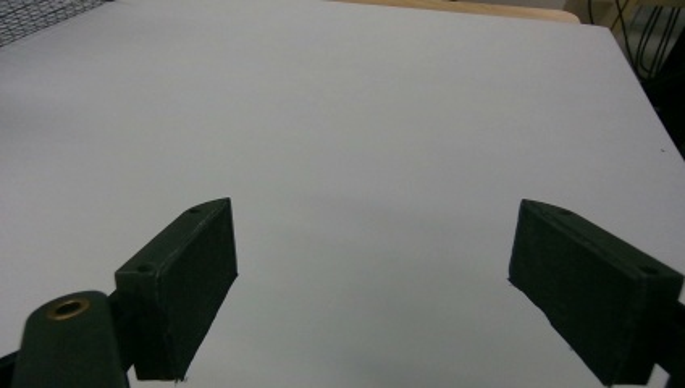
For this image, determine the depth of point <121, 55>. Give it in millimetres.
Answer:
about 335 mm
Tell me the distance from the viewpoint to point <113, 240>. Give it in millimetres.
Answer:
about 184 mm
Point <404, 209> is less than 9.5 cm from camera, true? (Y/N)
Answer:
N
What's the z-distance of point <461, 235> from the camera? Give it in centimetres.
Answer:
about 18.4 cm
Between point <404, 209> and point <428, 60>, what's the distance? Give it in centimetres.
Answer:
about 18.3 cm
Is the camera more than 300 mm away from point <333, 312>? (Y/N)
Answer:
N
